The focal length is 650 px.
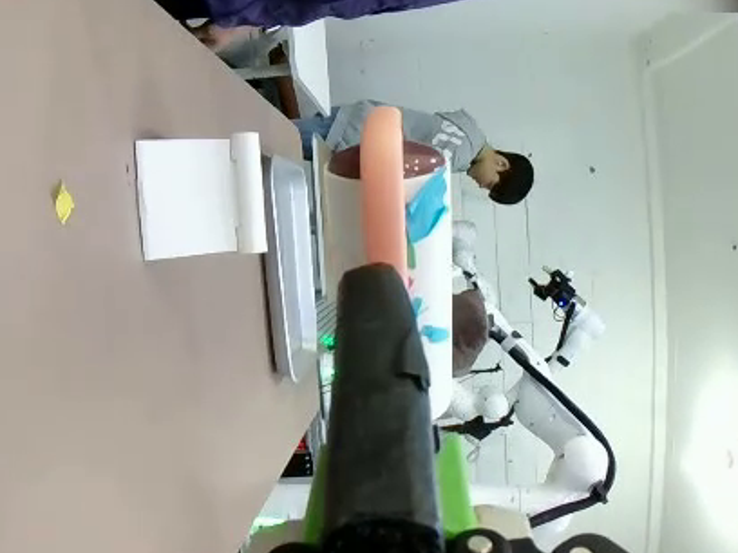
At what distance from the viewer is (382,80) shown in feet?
14.06

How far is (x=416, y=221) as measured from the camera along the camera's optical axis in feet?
0.70

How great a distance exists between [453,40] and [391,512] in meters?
4.47

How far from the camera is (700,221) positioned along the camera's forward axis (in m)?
3.44

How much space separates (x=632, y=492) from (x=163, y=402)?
4.38 metres

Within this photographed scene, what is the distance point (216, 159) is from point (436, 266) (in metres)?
0.39

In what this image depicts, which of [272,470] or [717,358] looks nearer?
[272,470]

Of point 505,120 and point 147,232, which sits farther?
point 505,120

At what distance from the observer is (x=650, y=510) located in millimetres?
4151

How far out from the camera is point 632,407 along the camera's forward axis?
13.632ft

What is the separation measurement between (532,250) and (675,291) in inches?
38.64

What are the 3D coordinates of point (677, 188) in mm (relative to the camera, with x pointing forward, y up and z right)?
(3753, 568, 1920)

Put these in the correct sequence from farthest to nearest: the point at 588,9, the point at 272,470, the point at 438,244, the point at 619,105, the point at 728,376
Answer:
the point at 619,105 → the point at 588,9 → the point at 728,376 → the point at 272,470 → the point at 438,244

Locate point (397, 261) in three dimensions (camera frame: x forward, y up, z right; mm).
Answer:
(187, 4, 8)

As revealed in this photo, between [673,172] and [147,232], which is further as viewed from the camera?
[673,172]

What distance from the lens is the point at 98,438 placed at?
0.42 meters

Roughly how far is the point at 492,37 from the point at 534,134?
73.0 cm

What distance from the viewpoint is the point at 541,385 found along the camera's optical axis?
135.6 centimetres

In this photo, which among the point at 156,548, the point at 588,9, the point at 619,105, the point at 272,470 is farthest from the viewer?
the point at 619,105

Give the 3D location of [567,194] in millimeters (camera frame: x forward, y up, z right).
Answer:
(4176, 556, 1309)

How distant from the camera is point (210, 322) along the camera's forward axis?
70.0cm

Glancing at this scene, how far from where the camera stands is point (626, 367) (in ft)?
13.63

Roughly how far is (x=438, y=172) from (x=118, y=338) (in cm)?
34.3
